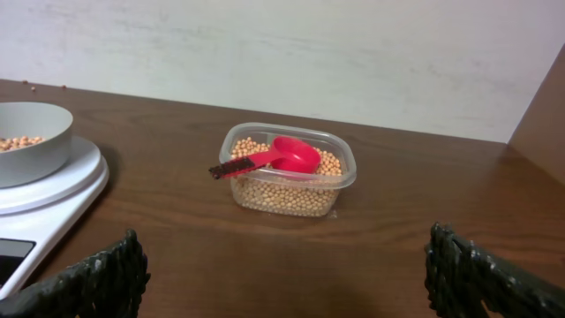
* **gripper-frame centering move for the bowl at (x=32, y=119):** left: 28.9 centimetres; down: 2.6 centimetres
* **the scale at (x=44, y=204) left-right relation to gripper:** left
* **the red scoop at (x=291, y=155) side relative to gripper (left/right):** right
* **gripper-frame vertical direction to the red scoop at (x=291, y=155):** down
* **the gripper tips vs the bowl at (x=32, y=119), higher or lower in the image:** lower
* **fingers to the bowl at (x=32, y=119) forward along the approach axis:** 24.3 centimetres
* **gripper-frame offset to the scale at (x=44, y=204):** left: 23.2 centimetres; down: 8.6 centimetres; forward: 16.0 centimetres
